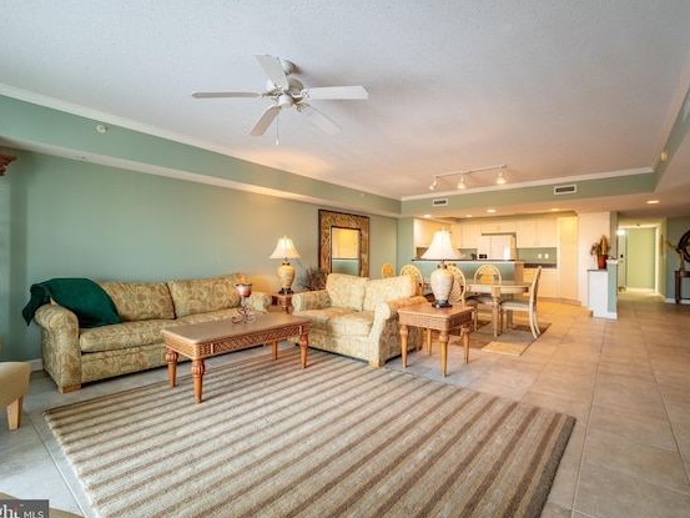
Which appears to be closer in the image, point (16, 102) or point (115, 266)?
point (16, 102)

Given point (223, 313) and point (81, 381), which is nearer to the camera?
point (81, 381)

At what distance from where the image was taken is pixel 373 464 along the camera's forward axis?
186 cm

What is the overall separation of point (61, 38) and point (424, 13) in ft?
7.67

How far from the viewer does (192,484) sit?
5.70 ft

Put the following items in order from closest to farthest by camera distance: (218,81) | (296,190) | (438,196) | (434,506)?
(434,506)
(218,81)
(296,190)
(438,196)

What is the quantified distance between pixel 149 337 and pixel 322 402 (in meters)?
1.90

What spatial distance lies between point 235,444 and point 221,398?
76 cm

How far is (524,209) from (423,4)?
5750 millimetres

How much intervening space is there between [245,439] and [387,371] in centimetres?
164

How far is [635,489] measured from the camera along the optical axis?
1.60 m

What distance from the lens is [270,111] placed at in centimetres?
269

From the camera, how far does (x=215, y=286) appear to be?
455 cm

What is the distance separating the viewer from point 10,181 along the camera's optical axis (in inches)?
135

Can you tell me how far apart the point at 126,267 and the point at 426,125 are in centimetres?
382

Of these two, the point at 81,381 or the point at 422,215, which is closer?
the point at 81,381

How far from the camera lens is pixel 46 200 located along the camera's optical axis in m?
3.63

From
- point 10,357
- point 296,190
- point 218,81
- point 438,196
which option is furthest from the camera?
point 438,196

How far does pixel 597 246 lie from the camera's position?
6.67 meters

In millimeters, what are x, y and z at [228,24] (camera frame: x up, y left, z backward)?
(1427, 699, -2113)

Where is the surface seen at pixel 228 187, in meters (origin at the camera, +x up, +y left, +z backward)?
(1.05, 1.70, -5.11)

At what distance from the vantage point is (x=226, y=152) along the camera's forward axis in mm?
4599

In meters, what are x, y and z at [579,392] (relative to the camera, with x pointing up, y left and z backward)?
(-1.14, -2.01, -2.78)
